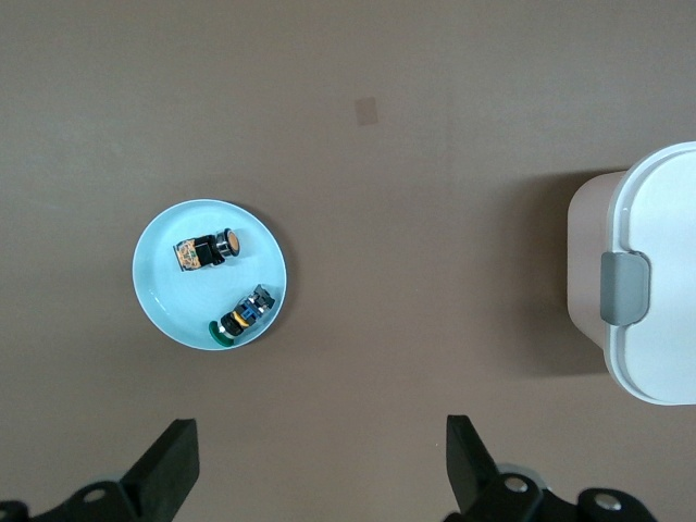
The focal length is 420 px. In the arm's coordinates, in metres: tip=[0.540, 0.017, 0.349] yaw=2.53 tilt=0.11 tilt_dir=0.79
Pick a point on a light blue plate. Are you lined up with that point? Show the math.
Light blue plate: at (179, 301)
Going straight down, the gripper lands at: (348, 259)
Offset right in the picture ≈ -0.212 m
Offset up in the picture ≈ -0.050 m
Picture right, in the arm's axes = (cos(yaw), sin(yaw)) = (cos(2.53), sin(2.53)) = (-0.819, 0.574)
Picture up, in the arm's axes = (-sin(yaw), cos(yaw)) = (-0.574, -0.819)
Move = offset right × picture right + offset up × picture up = -0.212 × (-0.819, 0.574) + (-0.050) × (-0.574, -0.819) = (0.202, -0.081) m
Goal = tip + move = (0.540, 0.017) + (0.202, -0.081) = (0.742, -0.064) m
Distance to move = √(0.202² + (-0.081)²) = 0.218 m
Lined up (within 0.02 m)? 0.218 ≥ 0.02, so no
